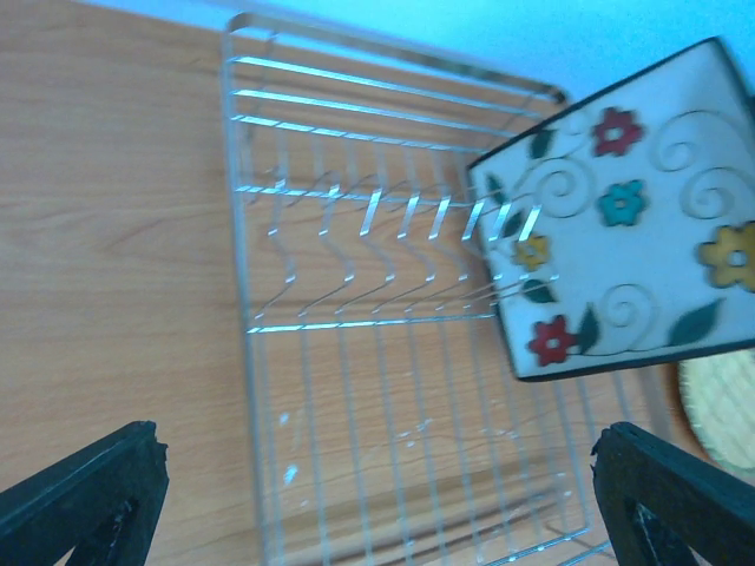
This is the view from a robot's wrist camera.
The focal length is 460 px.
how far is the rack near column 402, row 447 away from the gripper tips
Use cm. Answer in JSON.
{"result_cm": 29.2}
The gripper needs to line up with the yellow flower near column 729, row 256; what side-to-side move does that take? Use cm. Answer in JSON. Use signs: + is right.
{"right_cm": 23.6}
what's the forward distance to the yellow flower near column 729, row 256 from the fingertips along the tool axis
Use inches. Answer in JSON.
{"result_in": 8.6}
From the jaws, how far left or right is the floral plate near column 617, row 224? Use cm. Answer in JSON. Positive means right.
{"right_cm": 18.5}
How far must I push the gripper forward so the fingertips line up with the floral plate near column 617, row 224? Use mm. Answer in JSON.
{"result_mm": 274}
